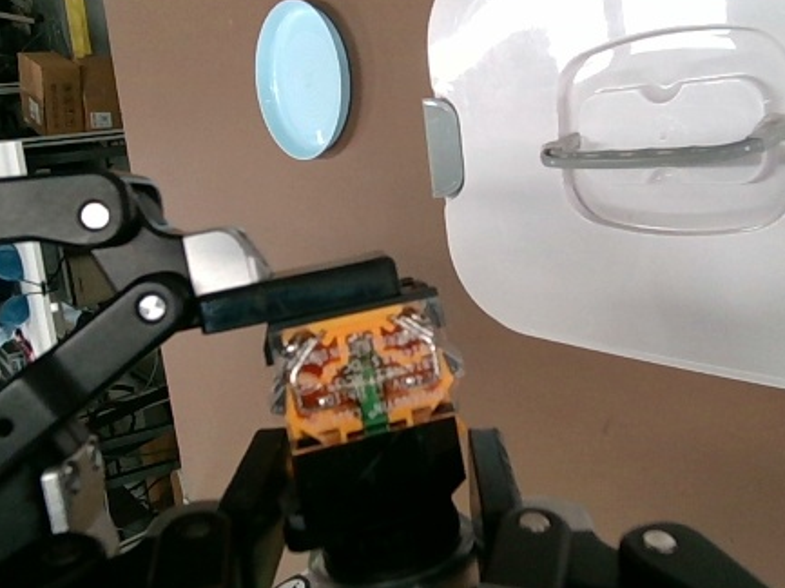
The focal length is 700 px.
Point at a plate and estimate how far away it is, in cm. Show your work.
Pixel: (301, 58)
Edges: (302, 0), (302, 158)
Apparent size = 158 - 0 = 158 px
Actual size ≈ 18.4 cm
Depth = focal length × actual size / apparent size = 700 × 18.4 / 158 = 81.5 cm
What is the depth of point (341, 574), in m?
0.131
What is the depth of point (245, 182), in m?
1.009
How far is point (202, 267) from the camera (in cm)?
15.7
